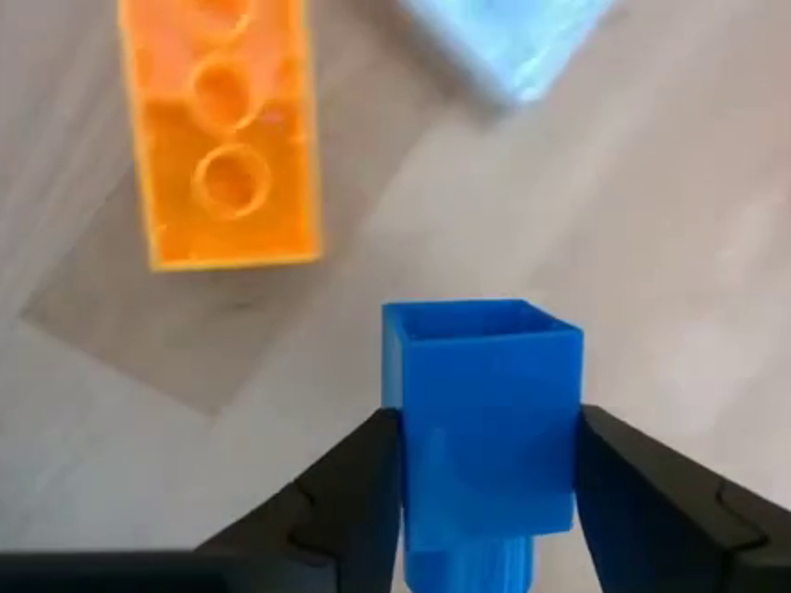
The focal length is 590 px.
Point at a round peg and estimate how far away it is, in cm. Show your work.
Location: (468, 572)
Opposite edges: (408, 585), (531, 574)
Span in pixels = √((531 - 408)² + (585 - 574)²) = 123 px
Real span ≈ 2.2 cm
Depth = focal length · real span / span in pixels = 590 · 2.2 / 123 = 10.6 cm
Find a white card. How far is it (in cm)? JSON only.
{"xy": [516, 37], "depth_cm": 12.3}
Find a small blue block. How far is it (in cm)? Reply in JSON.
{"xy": [478, 436], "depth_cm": 9.2}
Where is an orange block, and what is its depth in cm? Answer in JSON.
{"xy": [222, 135], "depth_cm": 10.6}
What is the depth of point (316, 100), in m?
0.13
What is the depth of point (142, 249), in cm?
12.6
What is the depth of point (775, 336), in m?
0.20
